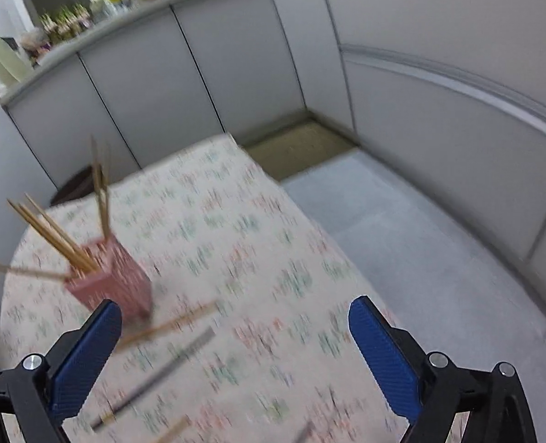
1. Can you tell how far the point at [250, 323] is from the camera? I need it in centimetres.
28.4 centimeters.
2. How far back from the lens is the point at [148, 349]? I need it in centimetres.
28.4 centimeters.
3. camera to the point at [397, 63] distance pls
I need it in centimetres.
57.2 centimeters.
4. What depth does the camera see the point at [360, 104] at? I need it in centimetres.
82.9 centimeters.
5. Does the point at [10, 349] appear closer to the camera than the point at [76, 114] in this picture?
Yes.
